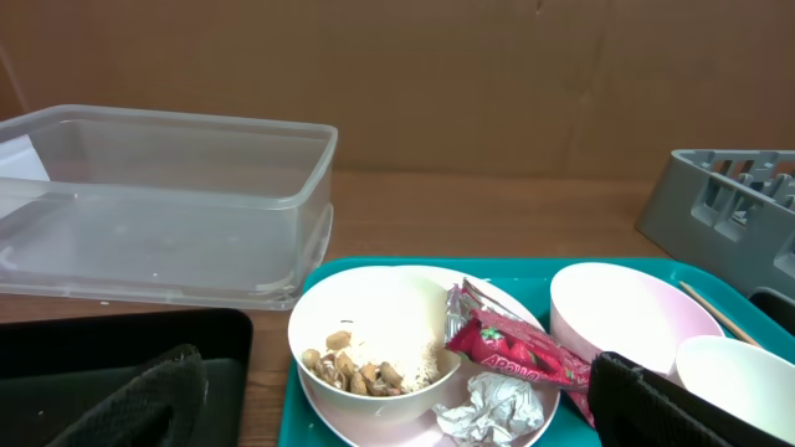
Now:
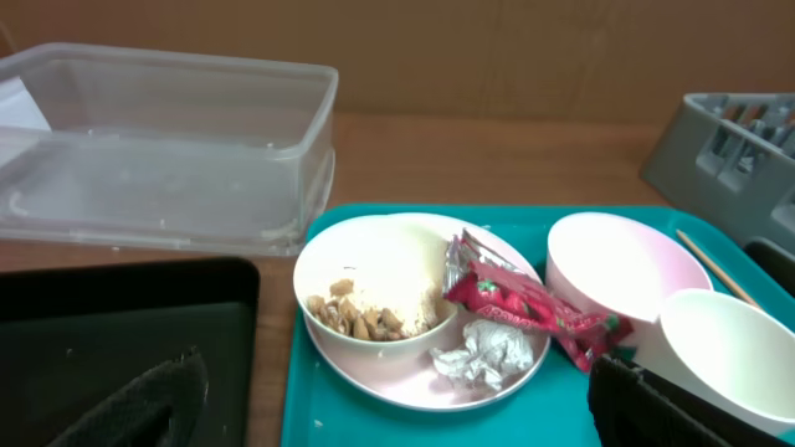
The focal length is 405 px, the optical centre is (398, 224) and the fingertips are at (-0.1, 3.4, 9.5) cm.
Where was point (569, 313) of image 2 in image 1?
[578, 365]
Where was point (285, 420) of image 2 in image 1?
out of view
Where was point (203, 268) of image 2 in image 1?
[193, 320]
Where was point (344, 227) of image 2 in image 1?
[343, 278]
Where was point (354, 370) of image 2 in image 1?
[351, 431]
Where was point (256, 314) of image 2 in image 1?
[247, 371]
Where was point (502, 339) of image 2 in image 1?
[510, 393]
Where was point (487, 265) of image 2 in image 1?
[490, 313]
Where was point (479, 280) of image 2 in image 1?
[482, 328]
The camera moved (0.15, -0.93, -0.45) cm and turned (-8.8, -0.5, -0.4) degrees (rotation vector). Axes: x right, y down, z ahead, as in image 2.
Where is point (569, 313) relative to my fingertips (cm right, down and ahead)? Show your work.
Same point in image 1: (578, 365)
Lens distortion: small
Corrected for the turn = (578, 365) rotated by (8.8, 0.5, 0.4) degrees = (574, 300)
Disparity in y = 300 - 313 = -13 px
Pixels from centre = 300 - 224 = 76 px
Depth = (focal length * move down - pixels from centre * move ahead) / disparity = (405 * (-0.93) - 76 * (-0.45)) / (-13) = (-376.65 - (-34.2)) / (-13) = -342.45 / (-13) = 26.3 cm
Right of the camera = (x - centre x) * depth / focal length = (569 - 398) * 26.3 / 405 = 11.1 cm
Down from the camera = (y - centre y) * depth / focal length = (313 - 224) * 26.3 / 405 = 5.8 cm
Offset = (right, down, depth) - fingertips = (11.1, 5.8, 26.3) - (-0.1, 3.4, 9.5) = (11.2, 2.4, 16.8) cm
Would closing now pinch that exact spot? no
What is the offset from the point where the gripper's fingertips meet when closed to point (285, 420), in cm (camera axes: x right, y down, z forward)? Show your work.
Same point in image 1: out of view, so can't triangulate
Estimated depth ≈ 23.2 cm
Right of the camera = (x - centre x) * depth / focal length = (285 - 398) * 23.2 / 405 = -6.5 cm
Down from the camera = (y - centre y) * depth / focal length = (420 - 224) * 23.2 / 405 = 11.2 cm
Offset = (right, down, depth) - fingertips = (-6.5, 11.2, 23.2) - (-0.1, 3.4, 9.5) = (-6.4, 7.8, 13.7) cm
Would closing now pinch that exact spot? no
